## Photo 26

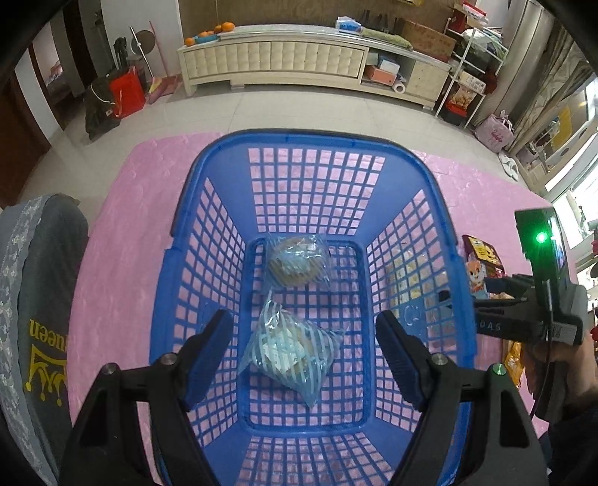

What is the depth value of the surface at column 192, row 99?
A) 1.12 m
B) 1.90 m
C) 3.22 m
A
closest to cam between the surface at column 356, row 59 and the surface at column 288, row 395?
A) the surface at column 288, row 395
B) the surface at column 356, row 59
A
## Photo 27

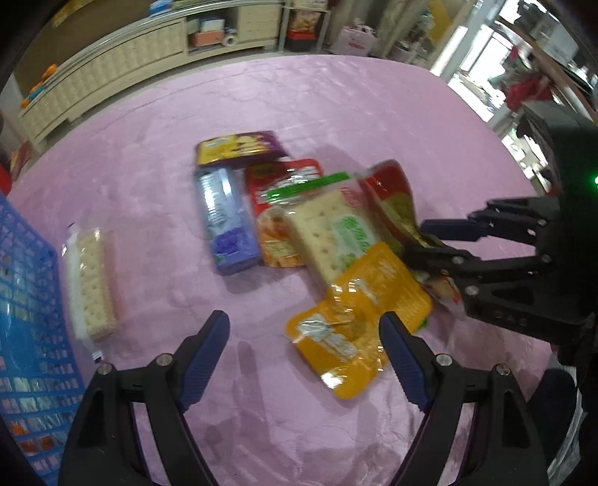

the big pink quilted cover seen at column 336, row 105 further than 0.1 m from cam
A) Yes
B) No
A
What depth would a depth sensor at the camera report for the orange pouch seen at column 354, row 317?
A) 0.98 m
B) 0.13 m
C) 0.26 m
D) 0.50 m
B
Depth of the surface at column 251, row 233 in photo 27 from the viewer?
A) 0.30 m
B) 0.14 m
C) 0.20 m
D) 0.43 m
B
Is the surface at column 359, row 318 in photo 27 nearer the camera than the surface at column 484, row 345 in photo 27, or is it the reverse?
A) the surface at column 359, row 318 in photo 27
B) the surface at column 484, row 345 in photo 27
A
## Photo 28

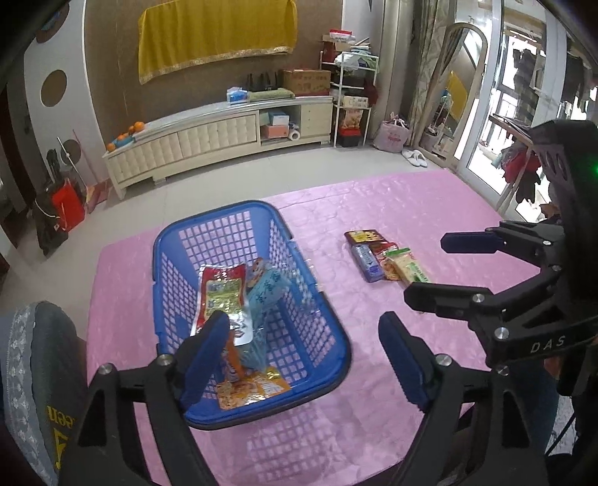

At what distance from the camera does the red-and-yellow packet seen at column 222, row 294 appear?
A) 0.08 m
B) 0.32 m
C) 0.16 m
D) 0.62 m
B
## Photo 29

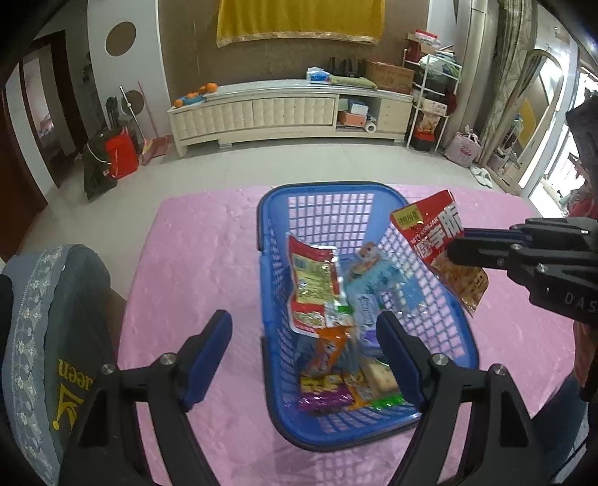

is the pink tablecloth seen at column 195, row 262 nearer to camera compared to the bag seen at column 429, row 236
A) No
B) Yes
A
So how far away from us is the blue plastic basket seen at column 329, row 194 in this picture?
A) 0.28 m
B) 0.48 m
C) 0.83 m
A
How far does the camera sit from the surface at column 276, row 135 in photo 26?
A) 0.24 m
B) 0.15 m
B
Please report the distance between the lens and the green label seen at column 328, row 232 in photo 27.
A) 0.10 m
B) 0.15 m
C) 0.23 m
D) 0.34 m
B
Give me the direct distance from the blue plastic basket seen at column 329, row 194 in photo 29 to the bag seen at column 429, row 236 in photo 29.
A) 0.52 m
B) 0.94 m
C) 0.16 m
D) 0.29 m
C
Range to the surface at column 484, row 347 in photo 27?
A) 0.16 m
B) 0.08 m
A
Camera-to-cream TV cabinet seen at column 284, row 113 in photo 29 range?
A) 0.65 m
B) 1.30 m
B
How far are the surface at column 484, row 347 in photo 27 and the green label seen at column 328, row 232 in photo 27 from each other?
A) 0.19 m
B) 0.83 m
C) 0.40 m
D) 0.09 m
A
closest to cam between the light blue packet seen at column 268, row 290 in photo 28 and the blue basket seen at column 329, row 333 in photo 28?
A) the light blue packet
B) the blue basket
B
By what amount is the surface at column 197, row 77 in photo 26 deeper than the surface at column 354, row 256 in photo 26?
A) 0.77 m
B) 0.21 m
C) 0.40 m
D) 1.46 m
A
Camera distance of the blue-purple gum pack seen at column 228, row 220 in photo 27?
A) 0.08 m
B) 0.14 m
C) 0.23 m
B
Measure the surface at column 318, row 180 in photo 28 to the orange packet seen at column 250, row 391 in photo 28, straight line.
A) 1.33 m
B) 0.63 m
A
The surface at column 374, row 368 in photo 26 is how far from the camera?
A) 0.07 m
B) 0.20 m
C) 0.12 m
B
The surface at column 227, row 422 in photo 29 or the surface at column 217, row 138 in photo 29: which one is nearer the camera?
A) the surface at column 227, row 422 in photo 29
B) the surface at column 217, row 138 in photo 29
A
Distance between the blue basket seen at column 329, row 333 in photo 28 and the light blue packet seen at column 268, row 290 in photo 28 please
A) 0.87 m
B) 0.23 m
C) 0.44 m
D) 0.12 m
D
